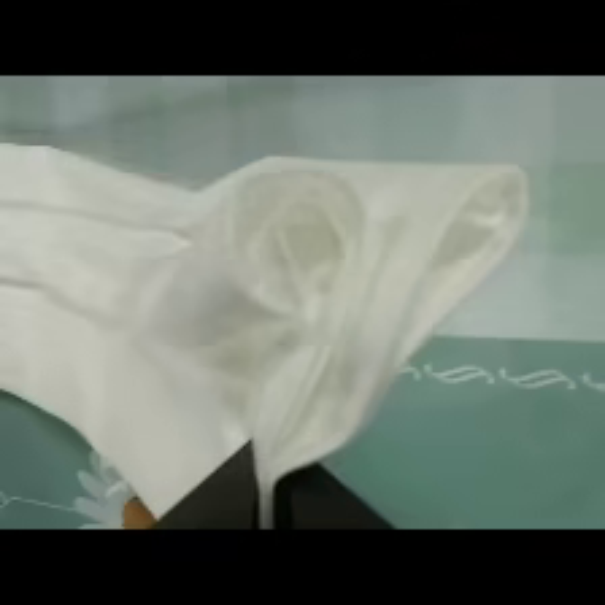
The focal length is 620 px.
The distance between the lens and pixel [563, 444] is 0.30 m.
From the look of it, pixel [600, 263] is 0.28 m from the camera.
Between pixel [122, 147] and pixel [474, 263], the one lying at greater depth is pixel [122, 147].
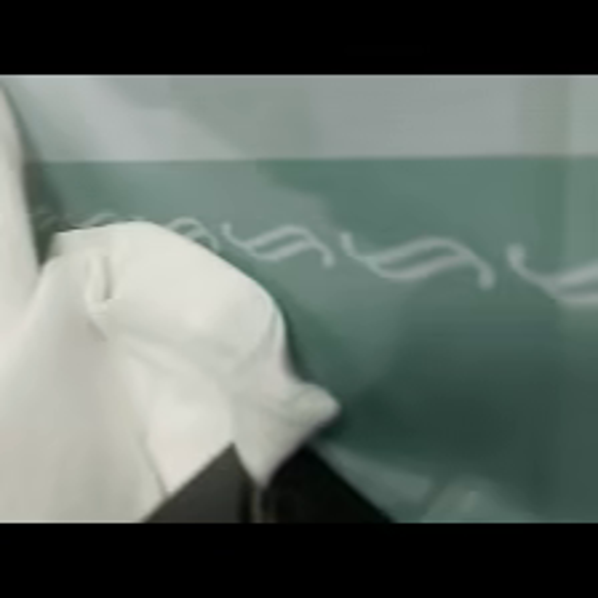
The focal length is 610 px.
The distance between the lens and pixel [313, 500] is 0.14 m.
From the look of it, pixel [172, 503] is 0.14 m from the camera.
